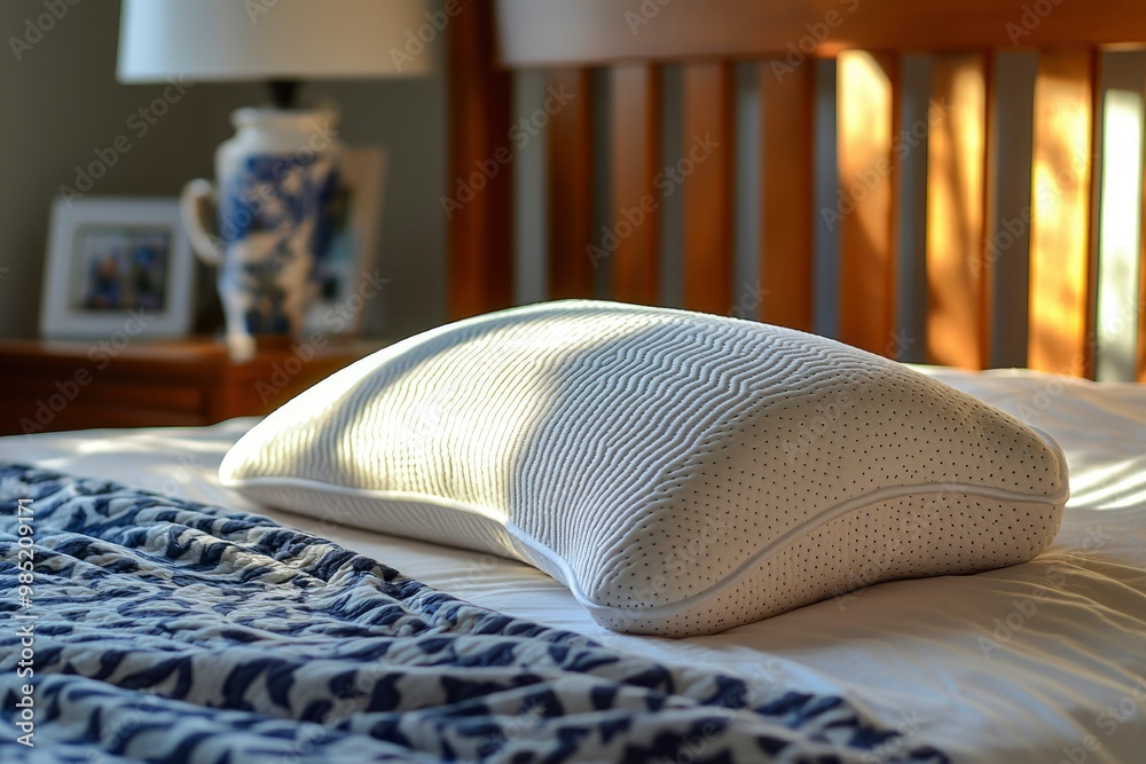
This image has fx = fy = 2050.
Input: how far away is the vertical headboard slat seen at 1064,213 from the framed photograph seen at 350,243
[centimeters]
Output: 101
Input: how far away is the lamp handle seen at 202,220 from the pillow seen at 661,461
[centimeters]
Output: 132
Input: how far away is the surface at 690,561 from the surface at 551,551
[centimeters]
Output: 12
Input: how far away is the surface at 1078,111 from the surface at 407,385
[centimeters]
Output: 76
Input: Which of these is closer to the viewer: the pillow seen at 661,461 or the vertical headboard slat seen at 1064,213?
Output: pillow
Input: What's the distance from my viewpoint to the framed photograph seen at 350,243, in centimeters?
Output: 261
Input: What is the distance between the camera and the lamp handle seen at 202,220, in centimeters?
Output: 252
